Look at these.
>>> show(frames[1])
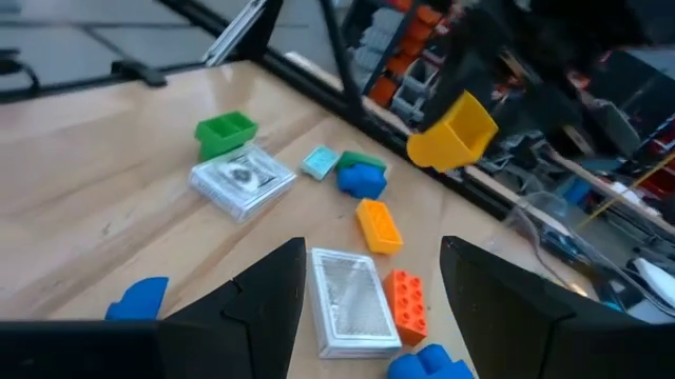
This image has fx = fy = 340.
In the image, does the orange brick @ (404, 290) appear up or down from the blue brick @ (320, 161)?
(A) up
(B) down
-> B
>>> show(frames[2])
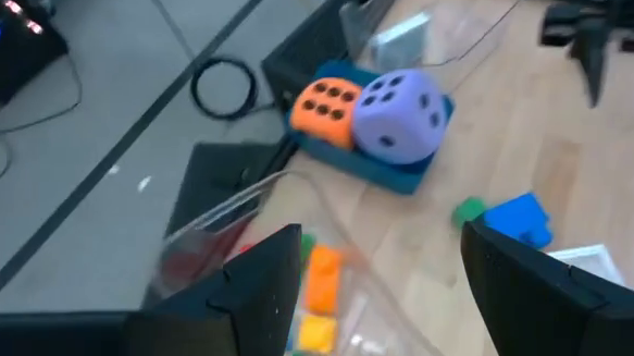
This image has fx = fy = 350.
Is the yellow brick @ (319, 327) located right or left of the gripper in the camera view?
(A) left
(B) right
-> A
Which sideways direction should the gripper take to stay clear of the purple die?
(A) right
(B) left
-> B
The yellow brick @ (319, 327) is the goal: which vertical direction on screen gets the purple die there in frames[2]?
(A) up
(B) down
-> B
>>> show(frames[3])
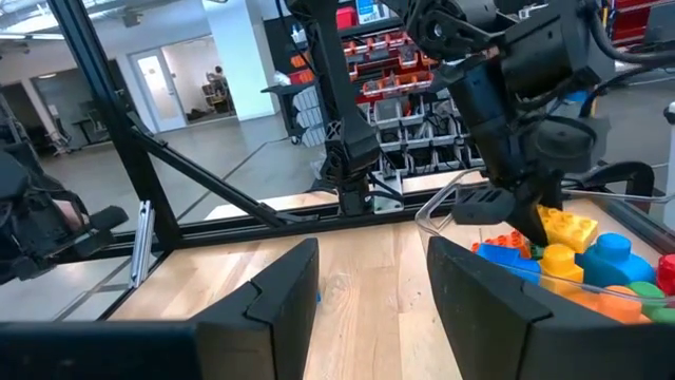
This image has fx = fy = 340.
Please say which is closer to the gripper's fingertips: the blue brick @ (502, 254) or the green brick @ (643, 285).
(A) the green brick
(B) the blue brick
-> B
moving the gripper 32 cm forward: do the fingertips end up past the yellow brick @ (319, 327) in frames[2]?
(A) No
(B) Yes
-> B
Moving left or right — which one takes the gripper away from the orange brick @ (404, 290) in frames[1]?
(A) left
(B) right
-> A
